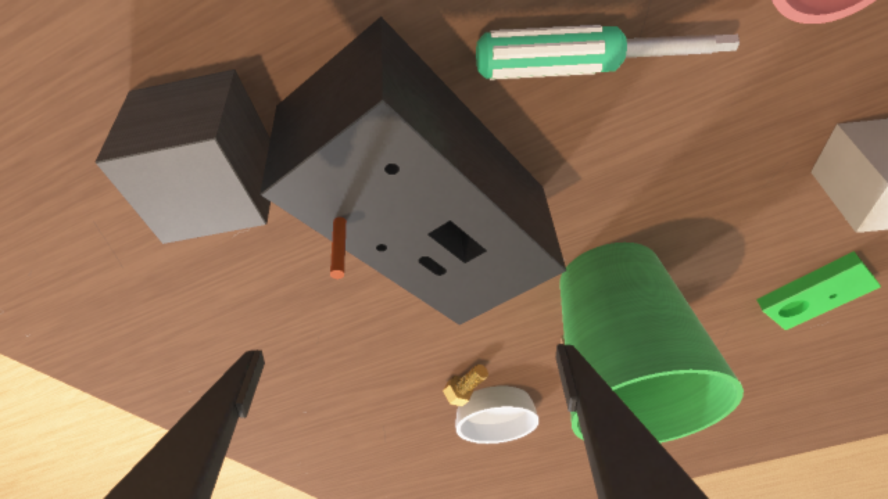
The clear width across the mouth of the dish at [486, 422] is 6.1 cm.
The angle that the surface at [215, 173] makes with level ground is 0 degrees.
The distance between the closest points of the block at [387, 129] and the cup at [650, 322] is 5.4 cm.
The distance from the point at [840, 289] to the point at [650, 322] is 17.5 cm.
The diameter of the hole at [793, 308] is 2.0 cm.
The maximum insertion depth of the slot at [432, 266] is 0.7 cm.
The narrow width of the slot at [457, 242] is 1.2 cm.
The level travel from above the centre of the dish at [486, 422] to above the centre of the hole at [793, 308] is 23.1 cm.
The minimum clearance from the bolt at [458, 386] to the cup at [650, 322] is 8.5 cm.
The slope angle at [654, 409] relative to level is 81 degrees.
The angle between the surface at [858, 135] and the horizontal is 90 degrees.
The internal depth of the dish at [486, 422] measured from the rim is 1.5 cm.
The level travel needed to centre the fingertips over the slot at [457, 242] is 4.4 cm.
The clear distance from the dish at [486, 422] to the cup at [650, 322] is 10.7 cm.
